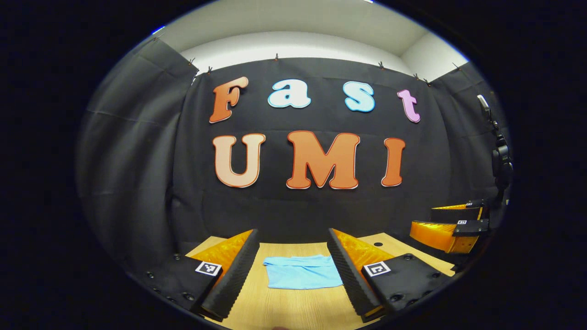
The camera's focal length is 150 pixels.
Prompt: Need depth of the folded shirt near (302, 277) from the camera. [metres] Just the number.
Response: 0.416

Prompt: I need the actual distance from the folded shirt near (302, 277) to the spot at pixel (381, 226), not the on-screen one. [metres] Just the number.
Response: 0.609

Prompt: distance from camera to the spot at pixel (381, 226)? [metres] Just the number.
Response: 0.726

